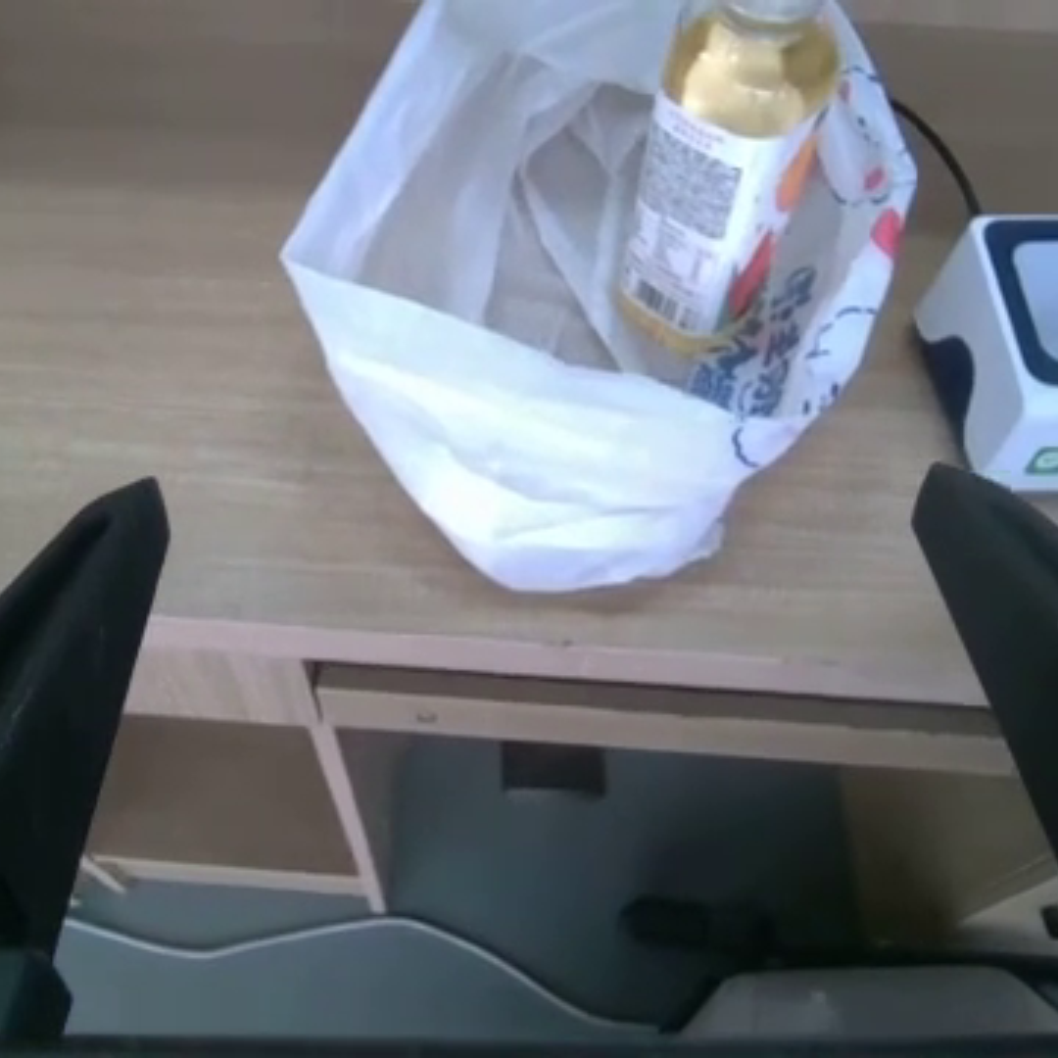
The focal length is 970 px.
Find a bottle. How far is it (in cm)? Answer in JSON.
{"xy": [750, 74], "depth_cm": 36.3}
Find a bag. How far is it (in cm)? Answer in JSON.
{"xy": [574, 468], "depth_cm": 36.7}
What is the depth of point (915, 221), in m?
0.538
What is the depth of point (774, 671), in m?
0.395
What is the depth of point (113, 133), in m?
0.567
